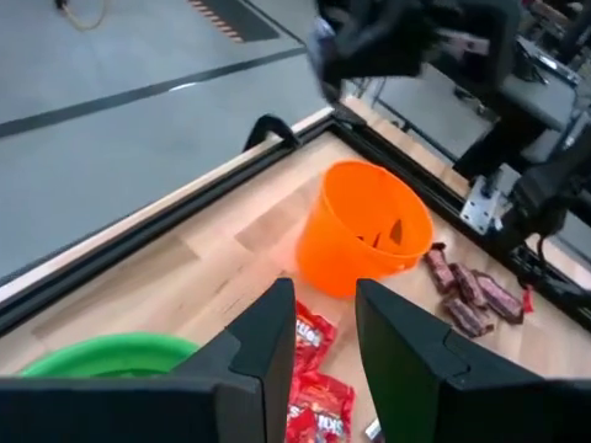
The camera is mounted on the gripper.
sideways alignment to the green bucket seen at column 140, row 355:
Left 10.3 cm
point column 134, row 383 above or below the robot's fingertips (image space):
Below
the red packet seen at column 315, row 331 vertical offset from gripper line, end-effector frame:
Down 20.4 cm
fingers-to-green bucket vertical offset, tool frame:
Down 10.4 cm
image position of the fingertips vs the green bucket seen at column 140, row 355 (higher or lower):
Higher
